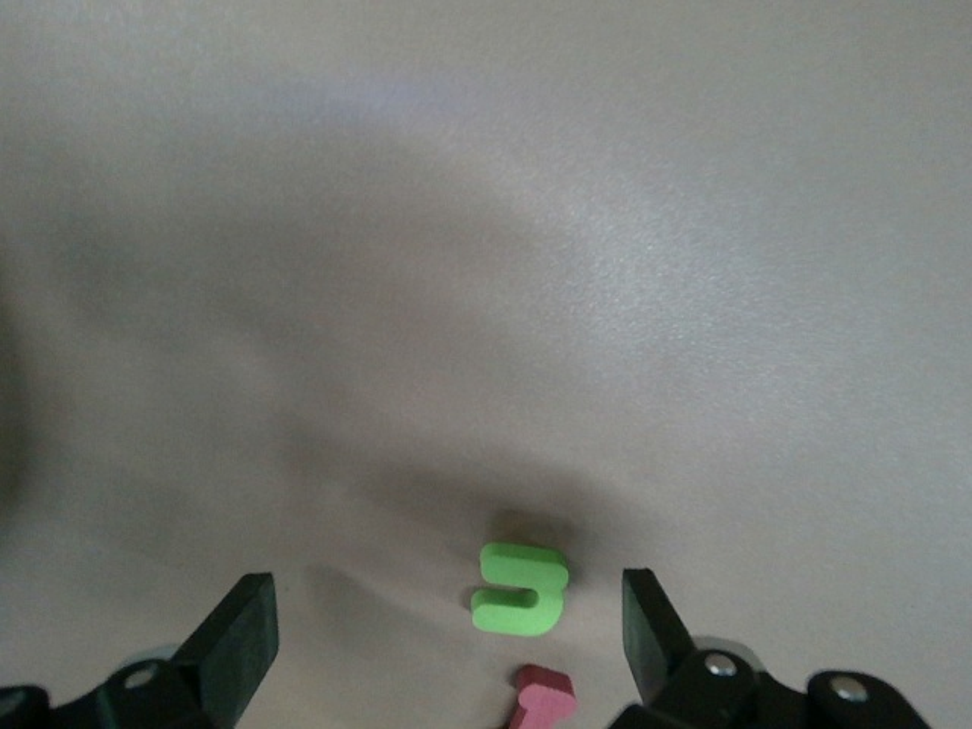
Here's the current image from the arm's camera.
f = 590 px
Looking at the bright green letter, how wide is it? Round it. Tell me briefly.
A gripper closing on the bright green letter needs an opening of about 2 cm.
